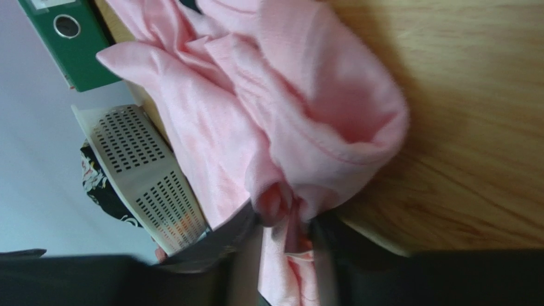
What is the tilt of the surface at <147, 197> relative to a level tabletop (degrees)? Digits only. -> 73
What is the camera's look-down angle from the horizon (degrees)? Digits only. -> 22
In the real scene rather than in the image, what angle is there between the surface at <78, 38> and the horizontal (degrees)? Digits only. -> 78
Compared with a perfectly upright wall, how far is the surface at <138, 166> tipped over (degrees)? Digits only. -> 17
